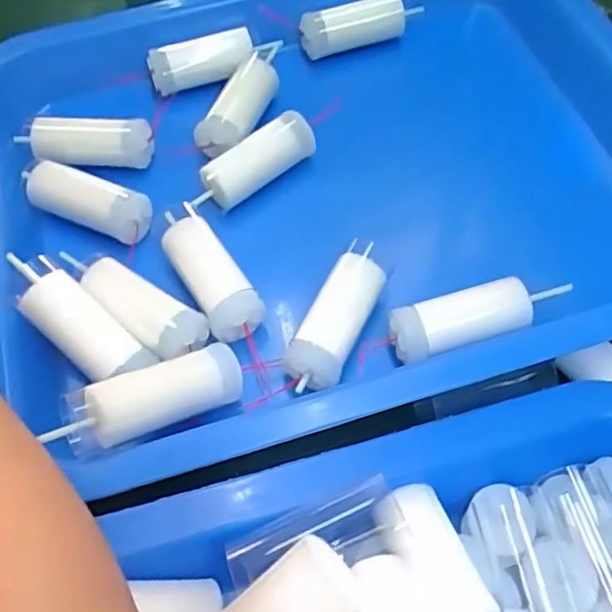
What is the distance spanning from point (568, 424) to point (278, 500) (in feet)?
0.313

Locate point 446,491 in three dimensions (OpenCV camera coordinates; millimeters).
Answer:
(44, 57, 198)

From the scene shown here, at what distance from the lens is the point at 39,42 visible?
29.8cm

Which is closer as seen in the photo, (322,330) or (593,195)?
(322,330)

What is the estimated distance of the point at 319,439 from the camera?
19.5 centimetres

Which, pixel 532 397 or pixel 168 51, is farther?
pixel 168 51

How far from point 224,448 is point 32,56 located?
8.48 inches

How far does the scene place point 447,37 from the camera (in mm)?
329

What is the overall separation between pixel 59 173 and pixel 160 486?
0.143m

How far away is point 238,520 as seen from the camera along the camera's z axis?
7.16 inches

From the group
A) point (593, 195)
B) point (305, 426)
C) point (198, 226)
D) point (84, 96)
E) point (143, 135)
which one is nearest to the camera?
point (305, 426)

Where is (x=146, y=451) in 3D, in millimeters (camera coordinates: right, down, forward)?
(-48, 44, 193)

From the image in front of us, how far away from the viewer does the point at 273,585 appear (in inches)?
6.05

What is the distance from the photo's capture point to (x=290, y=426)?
0.196 meters

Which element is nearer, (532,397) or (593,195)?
(532,397)

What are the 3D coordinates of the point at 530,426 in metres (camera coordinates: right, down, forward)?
(0.072, 0.039, 0.205)

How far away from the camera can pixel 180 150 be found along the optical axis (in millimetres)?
282

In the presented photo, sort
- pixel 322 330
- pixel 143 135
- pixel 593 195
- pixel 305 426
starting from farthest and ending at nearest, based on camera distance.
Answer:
pixel 593 195 → pixel 143 135 → pixel 322 330 → pixel 305 426

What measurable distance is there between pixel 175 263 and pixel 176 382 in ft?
0.201

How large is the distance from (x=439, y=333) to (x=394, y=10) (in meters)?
0.181

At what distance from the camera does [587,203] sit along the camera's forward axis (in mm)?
350

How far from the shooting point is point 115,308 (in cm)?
22.7

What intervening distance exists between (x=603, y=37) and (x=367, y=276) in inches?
8.08
